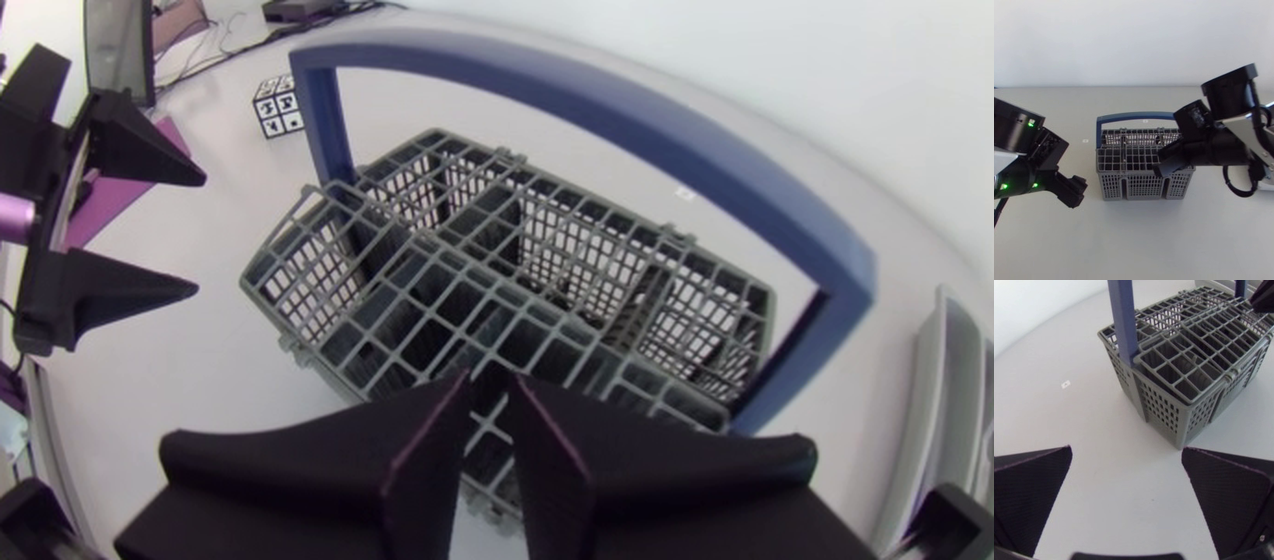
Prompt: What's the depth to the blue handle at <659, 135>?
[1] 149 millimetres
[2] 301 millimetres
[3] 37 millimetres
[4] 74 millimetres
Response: [4]

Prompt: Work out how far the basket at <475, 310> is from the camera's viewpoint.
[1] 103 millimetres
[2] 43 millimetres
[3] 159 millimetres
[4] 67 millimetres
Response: [3]

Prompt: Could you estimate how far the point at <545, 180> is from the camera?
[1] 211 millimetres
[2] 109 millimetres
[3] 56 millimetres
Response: [1]

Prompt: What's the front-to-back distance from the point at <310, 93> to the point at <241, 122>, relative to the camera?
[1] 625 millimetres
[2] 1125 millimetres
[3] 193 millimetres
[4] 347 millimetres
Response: [4]

